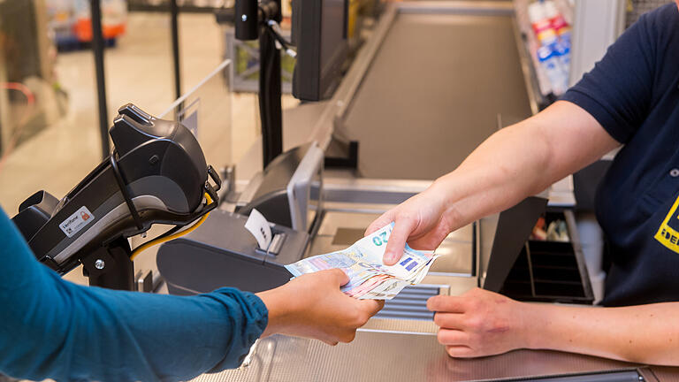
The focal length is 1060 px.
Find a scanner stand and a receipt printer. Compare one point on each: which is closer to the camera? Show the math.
Scanner stand: at (110, 266), depth: about 113.5 cm
Receipt printer: at (229, 257), depth: about 130.7 cm
Depths: 113.5 < 130.7
Answer: scanner stand
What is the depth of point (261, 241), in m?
1.323
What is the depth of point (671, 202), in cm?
134.2
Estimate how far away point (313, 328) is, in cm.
109.1
